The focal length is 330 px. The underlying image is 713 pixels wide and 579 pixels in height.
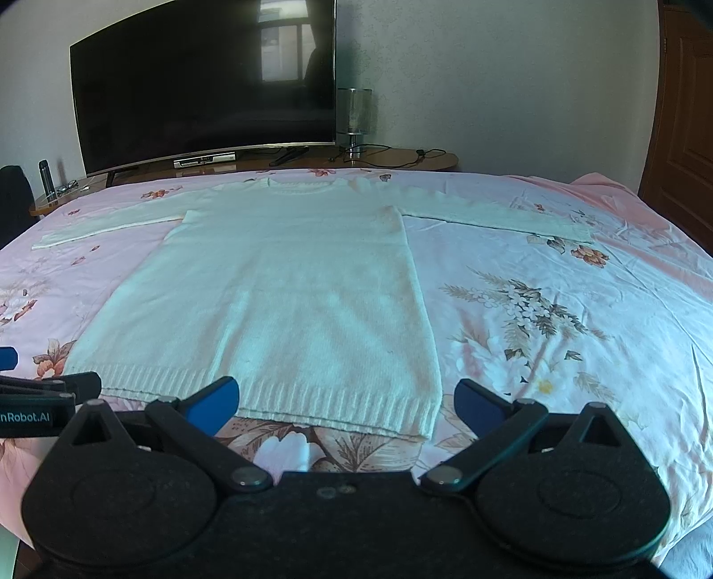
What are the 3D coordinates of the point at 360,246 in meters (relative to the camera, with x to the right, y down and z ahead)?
(0.012, -0.078, 0.438)

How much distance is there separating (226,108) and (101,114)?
24.74 inches

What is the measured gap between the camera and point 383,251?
0.426 meters

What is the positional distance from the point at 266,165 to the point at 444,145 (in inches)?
30.90

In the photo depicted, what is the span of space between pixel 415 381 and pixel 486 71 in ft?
4.835

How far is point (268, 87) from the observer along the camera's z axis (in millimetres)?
986

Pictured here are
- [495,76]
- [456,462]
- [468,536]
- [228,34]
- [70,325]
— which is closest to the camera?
[468,536]

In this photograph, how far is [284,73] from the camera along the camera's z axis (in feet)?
3.125

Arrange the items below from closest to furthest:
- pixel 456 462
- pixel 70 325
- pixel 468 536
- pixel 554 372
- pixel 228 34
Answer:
pixel 468 536, pixel 456 462, pixel 554 372, pixel 70 325, pixel 228 34

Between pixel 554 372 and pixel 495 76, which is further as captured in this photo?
pixel 495 76

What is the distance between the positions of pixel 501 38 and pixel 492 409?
160.9 centimetres

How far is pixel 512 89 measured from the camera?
113.3 centimetres

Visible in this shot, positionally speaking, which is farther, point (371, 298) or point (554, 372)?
point (371, 298)

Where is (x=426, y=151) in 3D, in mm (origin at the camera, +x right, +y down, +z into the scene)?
(333, -688, 1346)

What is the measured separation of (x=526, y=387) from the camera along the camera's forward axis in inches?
9.93

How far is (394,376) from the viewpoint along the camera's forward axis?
10.34 inches

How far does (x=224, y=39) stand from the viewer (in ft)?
2.789

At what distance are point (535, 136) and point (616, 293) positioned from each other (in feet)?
4.175

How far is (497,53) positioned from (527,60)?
15.0 cm

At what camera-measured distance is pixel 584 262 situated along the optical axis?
1.446ft

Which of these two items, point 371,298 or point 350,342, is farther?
point 371,298

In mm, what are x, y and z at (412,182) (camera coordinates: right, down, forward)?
(134, -270, 688)

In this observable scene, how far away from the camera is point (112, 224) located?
0.524 meters
